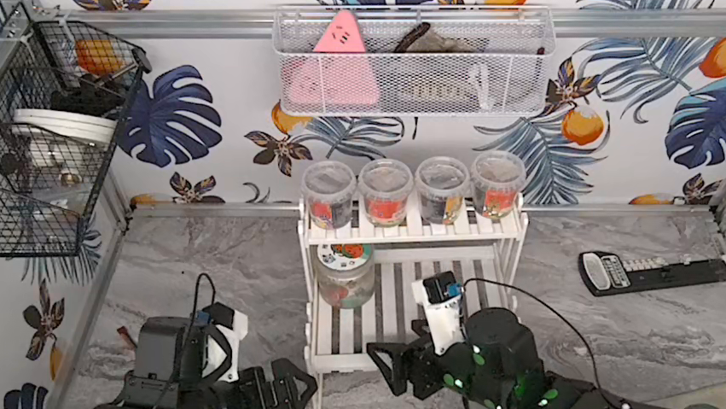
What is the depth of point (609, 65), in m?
1.04
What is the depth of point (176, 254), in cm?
117.6
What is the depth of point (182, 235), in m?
1.20
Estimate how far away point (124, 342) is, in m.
1.05
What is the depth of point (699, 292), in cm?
112.4
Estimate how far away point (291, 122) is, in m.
1.15
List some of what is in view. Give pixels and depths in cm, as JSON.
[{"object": "clear seed container dark seeds", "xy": [444, 182], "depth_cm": 80.1}, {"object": "clear seed container front", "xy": [386, 186], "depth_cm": 79.5}, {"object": "black wire basket", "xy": [14, 169], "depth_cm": 94.4}, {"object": "pink triangular packet", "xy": [338, 73], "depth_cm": 96.2}, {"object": "white bowl in basket", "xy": [79, 126], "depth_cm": 81.3}]
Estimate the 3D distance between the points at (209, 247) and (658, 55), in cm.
83.9
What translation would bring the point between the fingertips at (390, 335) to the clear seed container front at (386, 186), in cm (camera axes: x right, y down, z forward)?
-0.5, -19.0, -4.6
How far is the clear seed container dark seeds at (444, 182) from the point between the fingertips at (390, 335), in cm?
21.2
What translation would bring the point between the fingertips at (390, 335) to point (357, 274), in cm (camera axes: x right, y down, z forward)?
-4.6, -8.2, 3.8
